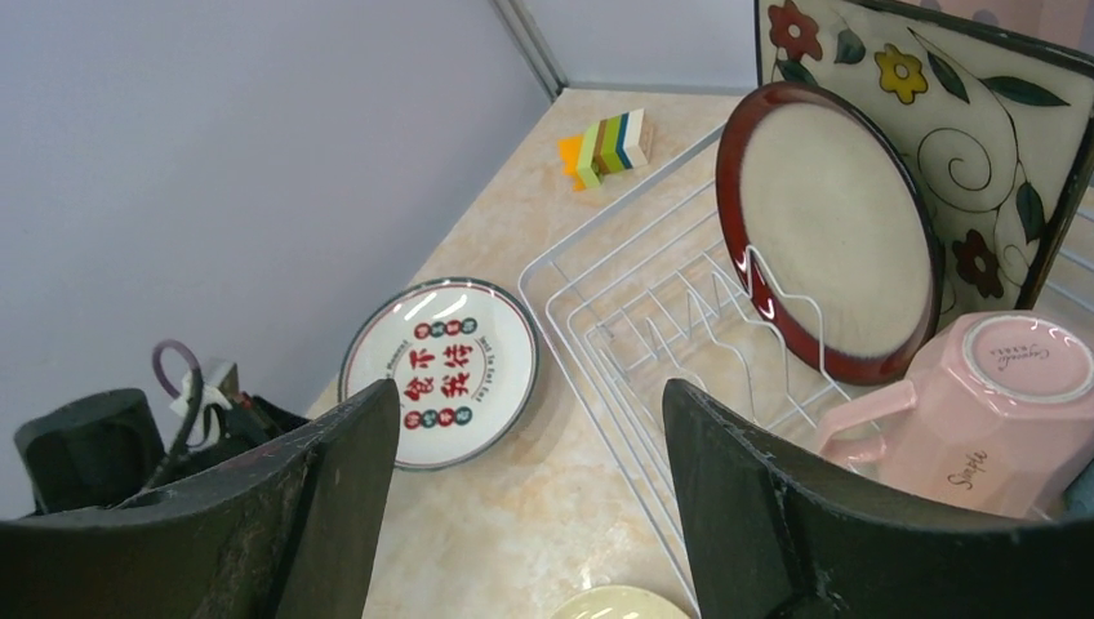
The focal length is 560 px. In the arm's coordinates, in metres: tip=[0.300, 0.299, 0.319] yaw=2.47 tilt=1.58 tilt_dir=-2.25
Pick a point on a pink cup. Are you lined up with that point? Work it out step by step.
Pink cup: pixel (982, 445)
Where the gripper would land if lowered straight down: below the picture
Gap right in the picture ≈ 0.131 m
Gap up in the picture ≈ 0.033 m
Picture right, in the arm's axes = (cos(yaw), sin(yaw)) = (cos(2.47), sin(2.47)) = (-0.783, 0.622)
Picture up, in the arm's axes = (-sin(yaw), cos(yaw)) = (-0.622, -0.783)
Move = gap right × picture right + gap up × picture up = 0.131 × (-0.783, 0.622) + 0.033 × (-0.622, -0.783) = (-0.123, 0.056) m
New position = tip + move = (0.300, 0.299) + (-0.123, 0.056) = (0.177, 0.355) m
Length of the move = √((-0.123)² + 0.056²) = 0.135 m
Lined up (within 0.02 m)? 0.135 ≥ 0.02, so no
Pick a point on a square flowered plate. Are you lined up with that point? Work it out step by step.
Square flowered plate: pixel (974, 93)
Where the gripper would land if lowered straight down: below the picture
Gap right in the picture ≈ 0.178 m
Gap up in the picture ≈ 0.158 m
Picture right, in the arm's axes = (cos(yaw), sin(yaw)) = (cos(2.47), sin(2.47)) = (-0.783, 0.622)
Picture up, in the arm's axes = (-sin(yaw), cos(yaw)) = (-0.622, -0.783)
Move = gap right × picture right + gap up × picture up = 0.178 × (-0.783, 0.622) + 0.158 × (-0.622, -0.783) = (-0.238, -0.013) m
New position = tip + move = (0.300, 0.299) + (-0.238, -0.013) = (0.062, 0.286) m
Length of the move = √((-0.238)² + (-0.013)²) = 0.238 m
Lined up (within 0.02 m)? 0.238 ≥ 0.02, so no
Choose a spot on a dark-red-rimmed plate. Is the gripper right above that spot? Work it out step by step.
Dark-red-rimmed plate: pixel (822, 206)
Where the gripper would land if lowered straight down: below the picture
Gap right in the picture ≈ 0.116 m
Gap up in the picture ≈ 0.202 m
Picture right, in the arm's axes = (cos(yaw), sin(yaw)) = (cos(2.47), sin(2.47)) = (-0.783, 0.622)
Picture up, in the arm's axes = (-sin(yaw), cos(yaw)) = (-0.622, -0.783)
Move = gap right × picture right + gap up × picture up = 0.116 × (-0.783, 0.622) + 0.202 × (-0.622, -0.783) = (-0.216, -0.086) m
New position = tip + move = (0.300, 0.299) + (-0.216, -0.086) = (0.084, 0.213) m
Length of the move = √((-0.216)² + (-0.086)²) = 0.232 m
Lined up (within 0.02 m)? 0.232 ≥ 0.02, so no
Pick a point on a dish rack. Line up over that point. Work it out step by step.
Dish rack: pixel (632, 290)
Where the gripper would land if lowered straight down: below the picture
Gap right in the picture ≈ -0.049 m
Gap up in the picture ≈ 0.297 m
Picture right, in the arm's axes = (cos(yaw), sin(yaw)) = (cos(2.47), sin(2.47)) = (-0.783, 0.622)
Picture up, in the arm's axes = (-sin(yaw), cos(yaw)) = (-0.622, -0.783)
Move = gap right × picture right + gap up × picture up = -0.049 × (-0.783, 0.622) + 0.297 × (-0.622, -0.783) = (-0.146, -0.263) m
New position = tip + move = (0.300, 0.299) + (-0.146, -0.263) = (0.154, 0.036) m
Length of the move = √((-0.146)² + (-0.263)²) = 0.301 m
Lined up to begin with (within 0.02 m)? 0.301 ≥ 0.02, so no
